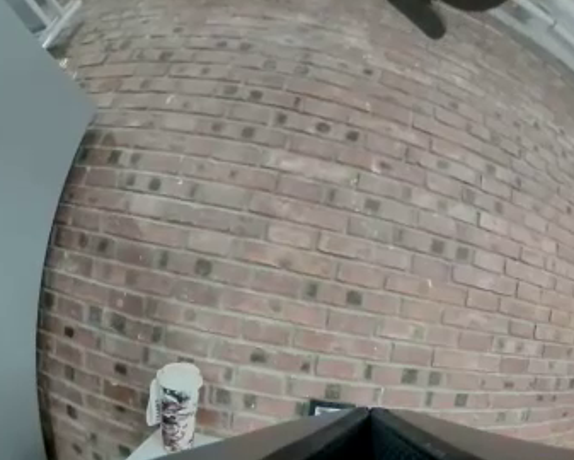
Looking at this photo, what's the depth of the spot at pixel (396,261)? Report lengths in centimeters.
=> Approximately 57.2 centimeters.
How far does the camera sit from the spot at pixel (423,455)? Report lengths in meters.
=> The spot at pixel (423,455) sits about 0.050 meters away.
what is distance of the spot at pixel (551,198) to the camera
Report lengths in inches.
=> Around 23.0 inches.
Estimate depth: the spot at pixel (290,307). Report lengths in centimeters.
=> That's 56.5 centimeters.
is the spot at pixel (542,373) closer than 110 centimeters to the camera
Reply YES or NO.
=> YES
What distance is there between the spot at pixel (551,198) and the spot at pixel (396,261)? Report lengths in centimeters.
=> 64.1 centimeters or so.
